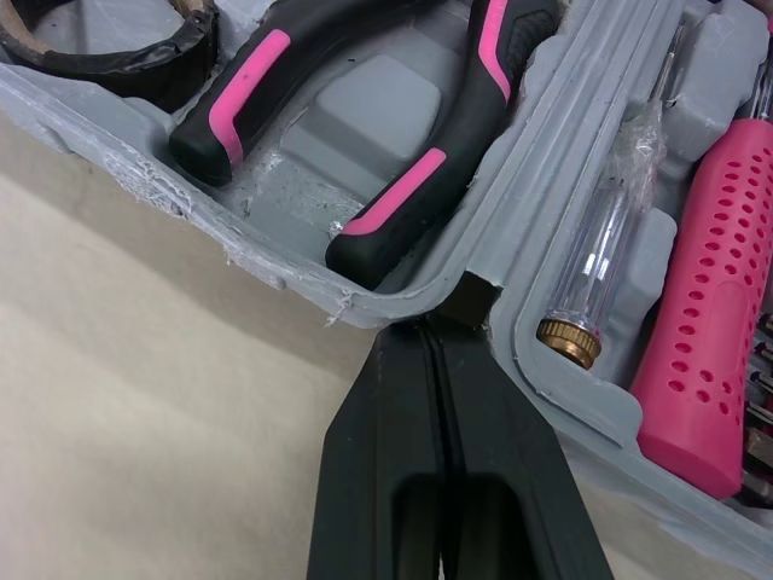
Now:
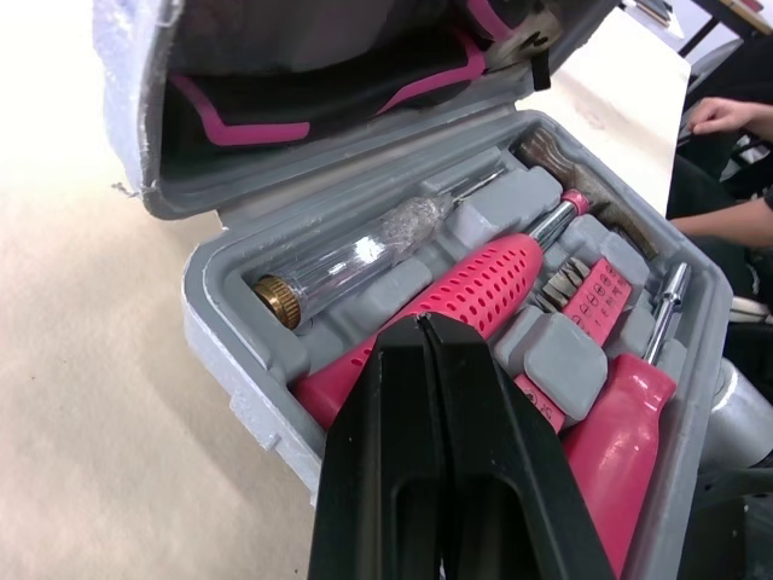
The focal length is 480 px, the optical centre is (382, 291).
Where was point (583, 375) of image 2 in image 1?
out of view
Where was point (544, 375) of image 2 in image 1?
out of view
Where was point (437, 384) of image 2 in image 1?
on the gripper
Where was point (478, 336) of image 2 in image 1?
on the gripper
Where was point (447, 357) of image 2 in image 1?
on the gripper
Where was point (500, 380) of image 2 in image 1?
on the gripper
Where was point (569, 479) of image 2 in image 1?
on the gripper
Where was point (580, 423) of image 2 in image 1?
out of view
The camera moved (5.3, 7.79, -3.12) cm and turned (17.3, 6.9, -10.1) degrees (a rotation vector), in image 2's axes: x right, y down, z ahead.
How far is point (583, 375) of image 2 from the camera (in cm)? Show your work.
Same point in image 1: out of view, so can't triangulate
Depth: about 12.5 cm
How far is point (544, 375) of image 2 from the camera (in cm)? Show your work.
Same point in image 1: out of view, so can't triangulate
Depth: about 11.9 cm
